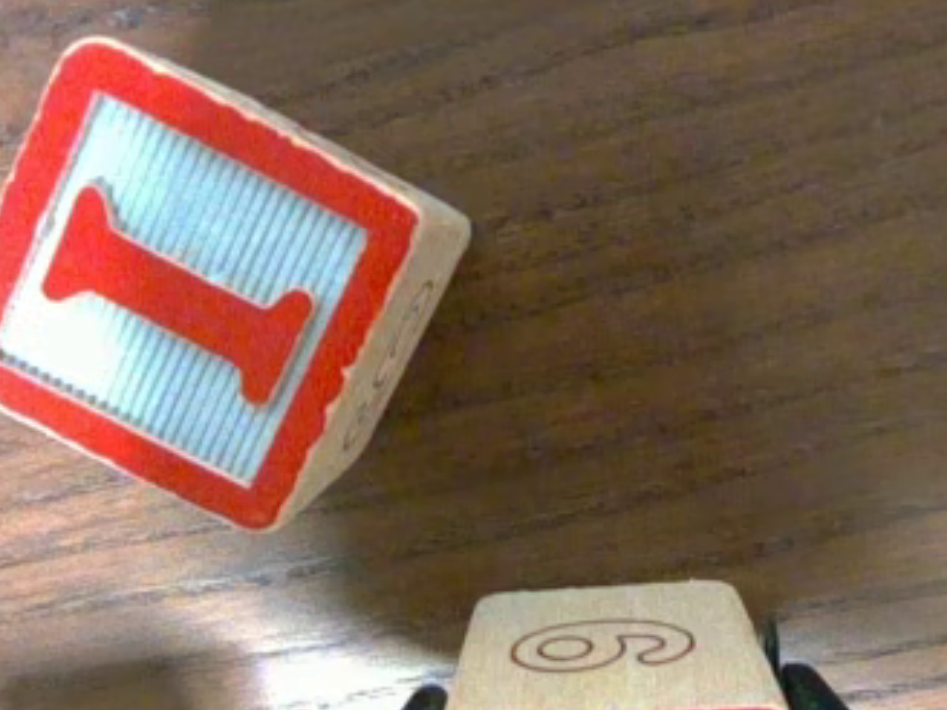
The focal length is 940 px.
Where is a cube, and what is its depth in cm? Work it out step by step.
Pixel: (209, 278)
Opposite edges: (107, 462), (279, 119)
Apparent span = √((279 − 107)² + (462 − 119)²) = 384 px
Real span ≈ 3.0 cm
Distance from the camera = focal length × real span / apparent span = 940 × 3.0 / 384 = 7.3 cm
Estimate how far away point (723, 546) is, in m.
0.107
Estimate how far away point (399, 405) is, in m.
0.103
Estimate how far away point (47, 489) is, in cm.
10.4
